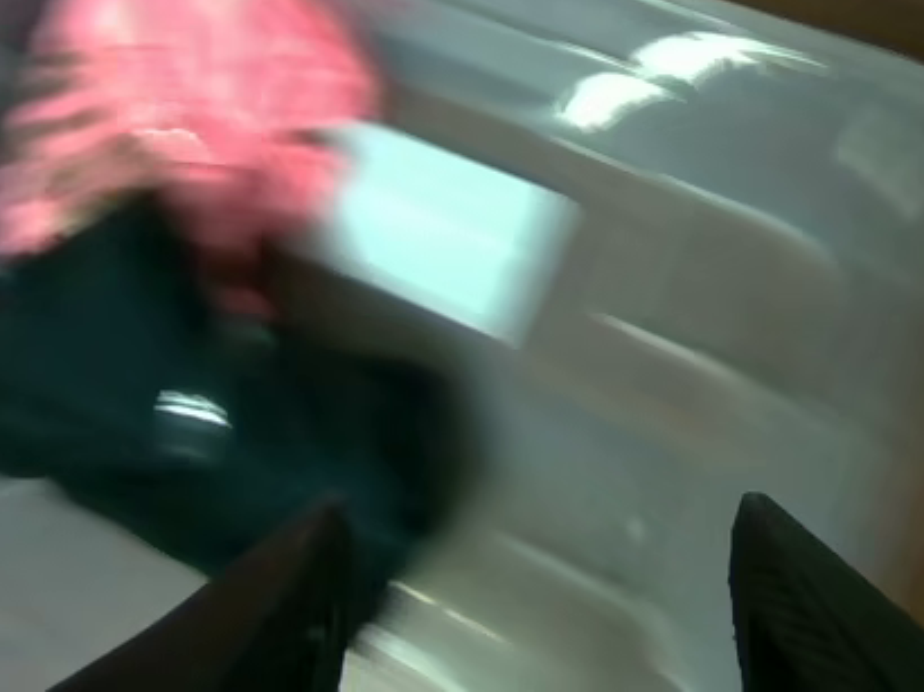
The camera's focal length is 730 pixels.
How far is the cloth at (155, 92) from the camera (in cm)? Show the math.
Real span: about 13.2 cm
Opposite edges: (30, 63), (322, 132)
Apparent span = sqrt((322 - 30)^2 + (132 - 63)^2) = 300 px
Depth = focal length * real span / apparent span = 730 * 13.2 / 300 = 32.1 cm
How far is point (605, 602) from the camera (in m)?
0.309
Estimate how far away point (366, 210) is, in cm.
34.5
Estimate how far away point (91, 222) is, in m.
0.295
